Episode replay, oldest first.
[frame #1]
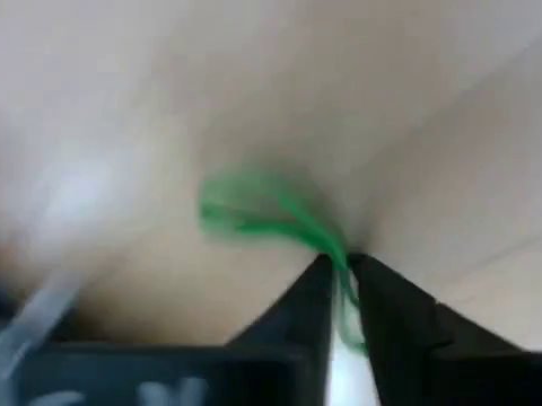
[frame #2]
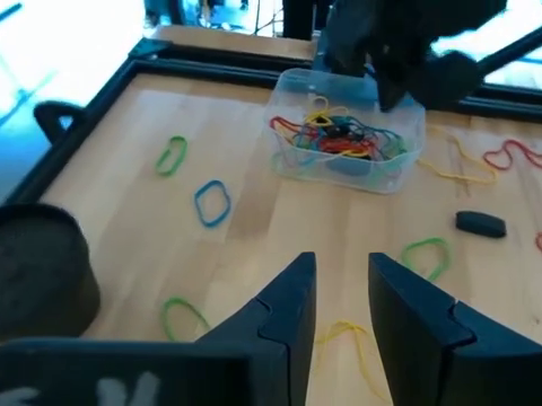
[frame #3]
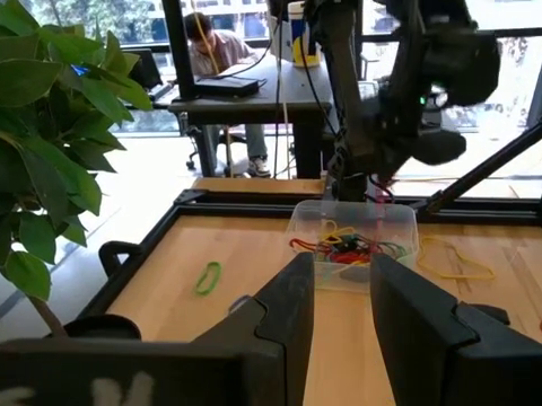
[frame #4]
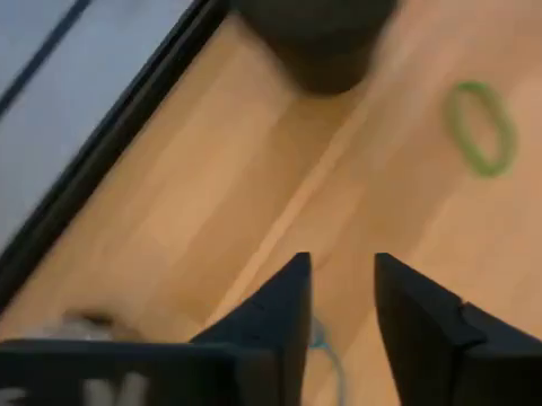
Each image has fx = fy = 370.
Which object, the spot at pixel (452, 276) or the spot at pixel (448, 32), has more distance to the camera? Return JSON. {"value": "spot at pixel (448, 32)"}
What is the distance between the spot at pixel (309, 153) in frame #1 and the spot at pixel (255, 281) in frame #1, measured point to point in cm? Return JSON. {"value_cm": 4.7}
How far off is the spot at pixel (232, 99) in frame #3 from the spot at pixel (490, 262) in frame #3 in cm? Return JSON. {"value_cm": 76.7}
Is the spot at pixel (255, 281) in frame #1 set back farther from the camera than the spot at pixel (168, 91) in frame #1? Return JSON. {"value": true}
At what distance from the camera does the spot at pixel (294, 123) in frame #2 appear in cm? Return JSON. {"value_cm": 54.7}
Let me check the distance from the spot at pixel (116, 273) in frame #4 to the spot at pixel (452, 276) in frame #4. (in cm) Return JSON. {"value_cm": 25.2}
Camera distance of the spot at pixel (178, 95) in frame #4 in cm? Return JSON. {"value_cm": 32.2}
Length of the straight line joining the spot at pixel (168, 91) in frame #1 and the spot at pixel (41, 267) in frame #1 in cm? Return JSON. {"value_cm": 8.0}
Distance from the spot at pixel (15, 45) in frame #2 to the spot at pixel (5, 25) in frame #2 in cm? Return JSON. {"value_cm": 29.7}
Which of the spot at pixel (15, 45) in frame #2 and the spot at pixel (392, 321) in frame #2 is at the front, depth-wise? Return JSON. {"value": "spot at pixel (392, 321) in frame #2"}
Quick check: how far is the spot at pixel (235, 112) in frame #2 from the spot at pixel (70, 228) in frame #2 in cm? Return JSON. {"value_cm": 32.2}
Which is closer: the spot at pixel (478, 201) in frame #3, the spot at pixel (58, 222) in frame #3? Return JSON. {"value": "spot at pixel (58, 222) in frame #3"}
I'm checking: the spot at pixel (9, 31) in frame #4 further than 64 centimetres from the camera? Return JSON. {"value": true}
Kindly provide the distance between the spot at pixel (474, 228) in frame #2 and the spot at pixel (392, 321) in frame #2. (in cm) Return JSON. {"value_cm": 40.8}
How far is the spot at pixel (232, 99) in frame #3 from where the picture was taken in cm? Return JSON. {"value_cm": 103.9}
